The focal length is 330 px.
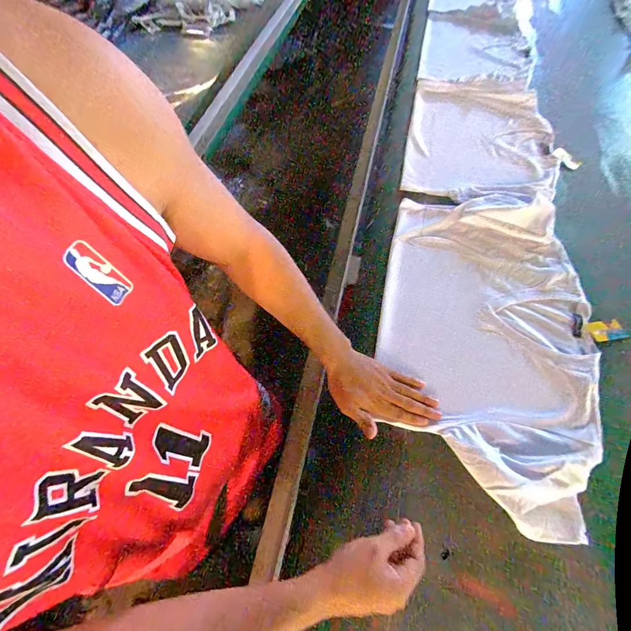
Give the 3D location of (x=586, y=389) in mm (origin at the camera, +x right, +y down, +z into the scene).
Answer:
(446, 122, 545)

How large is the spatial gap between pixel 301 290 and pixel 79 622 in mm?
433

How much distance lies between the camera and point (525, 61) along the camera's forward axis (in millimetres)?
1125

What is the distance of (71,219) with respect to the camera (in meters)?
0.182

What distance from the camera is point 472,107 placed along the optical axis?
3.298 ft

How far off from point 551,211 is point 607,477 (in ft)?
1.669

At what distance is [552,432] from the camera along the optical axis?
1.696 ft

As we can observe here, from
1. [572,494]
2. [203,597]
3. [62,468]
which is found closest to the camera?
[62,468]

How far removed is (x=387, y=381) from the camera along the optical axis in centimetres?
54.7

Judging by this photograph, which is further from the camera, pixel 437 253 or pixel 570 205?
pixel 570 205

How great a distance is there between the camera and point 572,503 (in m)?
0.463

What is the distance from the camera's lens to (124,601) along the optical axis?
34.3 centimetres

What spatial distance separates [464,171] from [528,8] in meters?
1.129

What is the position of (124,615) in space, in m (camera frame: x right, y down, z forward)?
(-0.191, 0.301, 0.333)

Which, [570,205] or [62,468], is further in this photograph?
[570,205]

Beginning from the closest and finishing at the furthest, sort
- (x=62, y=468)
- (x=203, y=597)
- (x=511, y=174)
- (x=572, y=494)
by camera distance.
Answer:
(x=62, y=468) < (x=203, y=597) < (x=572, y=494) < (x=511, y=174)

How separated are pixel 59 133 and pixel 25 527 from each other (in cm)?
23.1

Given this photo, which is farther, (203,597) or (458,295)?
(458,295)

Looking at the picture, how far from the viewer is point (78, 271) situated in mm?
190

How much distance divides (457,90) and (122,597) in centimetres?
138.3

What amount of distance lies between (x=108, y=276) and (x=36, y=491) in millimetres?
140

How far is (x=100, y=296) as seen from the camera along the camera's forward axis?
20.3cm

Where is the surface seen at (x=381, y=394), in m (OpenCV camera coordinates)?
(0.108, 0.129, 0.539)
